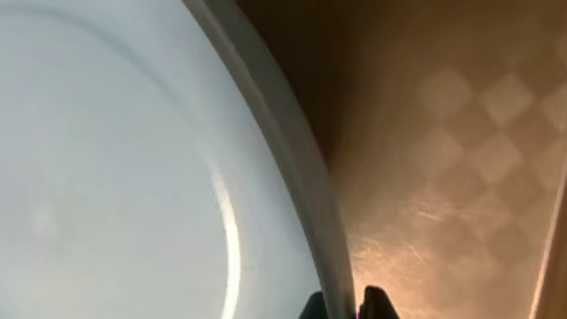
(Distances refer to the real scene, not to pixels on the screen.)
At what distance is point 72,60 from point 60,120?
1.4 centimetres

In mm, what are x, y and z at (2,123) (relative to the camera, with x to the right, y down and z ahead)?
(-62, -8, 126)

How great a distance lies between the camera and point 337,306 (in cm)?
8.5

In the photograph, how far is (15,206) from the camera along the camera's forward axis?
131 millimetres

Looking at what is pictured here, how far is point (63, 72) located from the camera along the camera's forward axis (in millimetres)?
119

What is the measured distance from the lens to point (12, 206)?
131 mm

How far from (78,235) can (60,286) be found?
0.57 inches

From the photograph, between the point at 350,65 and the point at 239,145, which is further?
the point at 350,65

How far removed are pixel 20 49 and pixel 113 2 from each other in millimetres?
25

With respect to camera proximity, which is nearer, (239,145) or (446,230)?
(239,145)

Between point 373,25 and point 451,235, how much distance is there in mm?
68

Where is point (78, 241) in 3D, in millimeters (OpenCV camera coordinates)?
(-46, 19, 129)

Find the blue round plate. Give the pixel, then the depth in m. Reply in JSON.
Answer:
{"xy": [29, 176], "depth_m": 0.128}

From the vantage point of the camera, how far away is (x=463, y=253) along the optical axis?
0.16m

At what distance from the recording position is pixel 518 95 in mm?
149

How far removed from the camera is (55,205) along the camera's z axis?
0.420 ft

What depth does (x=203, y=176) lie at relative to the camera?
0.12m
